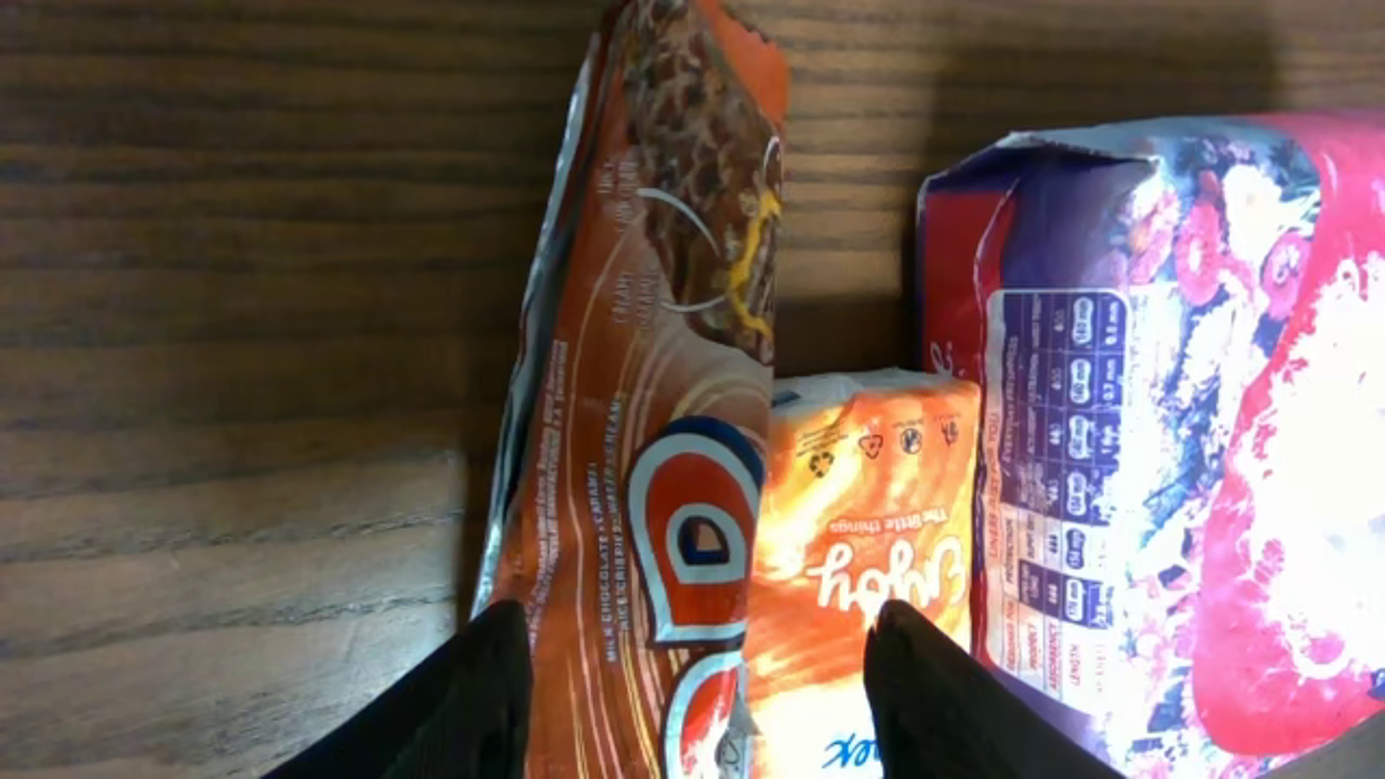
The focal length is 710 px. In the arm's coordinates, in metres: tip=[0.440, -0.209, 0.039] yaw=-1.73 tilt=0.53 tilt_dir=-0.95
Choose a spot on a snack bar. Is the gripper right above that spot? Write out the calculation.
Snack bar: at (652, 436)
Where the gripper would land: (664, 610)
Offset right in the image ≈ -0.002 m
Offset up in the image ≈ 0.026 m
Image right, in the arm's axes = (cos(yaw), sin(yaw)) = (cos(-1.73), sin(-1.73)) = (-0.159, -0.987)
Image up, in the arm's axes = (-sin(yaw), cos(yaw)) = (0.987, -0.159)
Move = offset right * image right + offset up * image up = -0.002 * (-0.159, -0.987) + 0.026 * (0.987, -0.159) = (0.026, -0.002) m
New position = tip + move = (0.440, -0.209) + (0.026, -0.002) = (0.466, -0.211) m
Distance to move = sqrt(0.026^2 + (-0.002)^2) = 0.026 m
Lined up (within 0.02 m)? 0.026 >= 0.02, so no
